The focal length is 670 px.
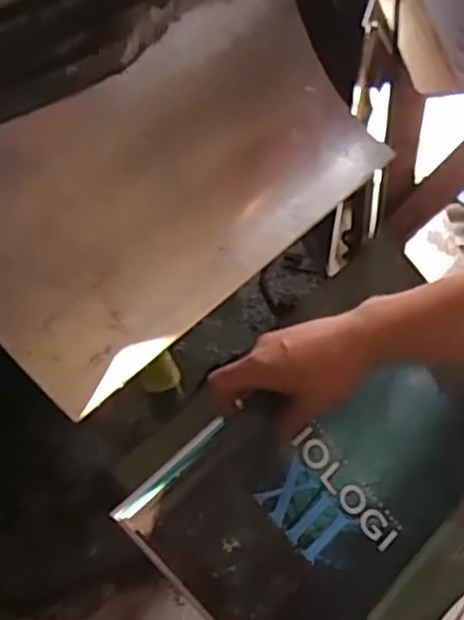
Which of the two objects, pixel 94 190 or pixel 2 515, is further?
pixel 2 515

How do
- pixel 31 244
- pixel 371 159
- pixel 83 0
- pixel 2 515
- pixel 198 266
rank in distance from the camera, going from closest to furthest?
pixel 83 0 < pixel 31 244 < pixel 198 266 < pixel 371 159 < pixel 2 515

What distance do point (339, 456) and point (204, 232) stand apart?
0.249m

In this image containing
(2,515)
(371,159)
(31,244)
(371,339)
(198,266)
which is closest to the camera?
(371,339)

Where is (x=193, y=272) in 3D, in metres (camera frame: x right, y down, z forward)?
(-0.035, -0.034, 0.649)

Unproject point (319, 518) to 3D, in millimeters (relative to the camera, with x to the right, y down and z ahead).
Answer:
(78, 187, 584)

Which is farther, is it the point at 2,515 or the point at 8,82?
the point at 2,515

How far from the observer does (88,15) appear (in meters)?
0.430

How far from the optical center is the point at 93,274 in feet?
2.007

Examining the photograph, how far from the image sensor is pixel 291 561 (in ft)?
1.861

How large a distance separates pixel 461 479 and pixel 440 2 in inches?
20.40

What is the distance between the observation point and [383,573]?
58.6 cm

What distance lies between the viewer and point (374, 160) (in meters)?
0.724

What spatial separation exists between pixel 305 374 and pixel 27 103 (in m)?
0.270

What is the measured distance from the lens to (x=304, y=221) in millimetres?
693

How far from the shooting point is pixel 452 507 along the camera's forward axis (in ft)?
2.014

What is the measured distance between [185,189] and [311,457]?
0.280 meters

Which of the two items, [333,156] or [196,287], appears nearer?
[196,287]

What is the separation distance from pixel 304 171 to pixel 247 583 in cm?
40.8

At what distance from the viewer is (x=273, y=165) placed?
691 mm

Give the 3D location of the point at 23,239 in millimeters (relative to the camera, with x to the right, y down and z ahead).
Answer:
(-173, -57, 587)

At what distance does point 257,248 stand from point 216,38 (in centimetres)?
19.7

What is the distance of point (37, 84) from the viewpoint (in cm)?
44.2
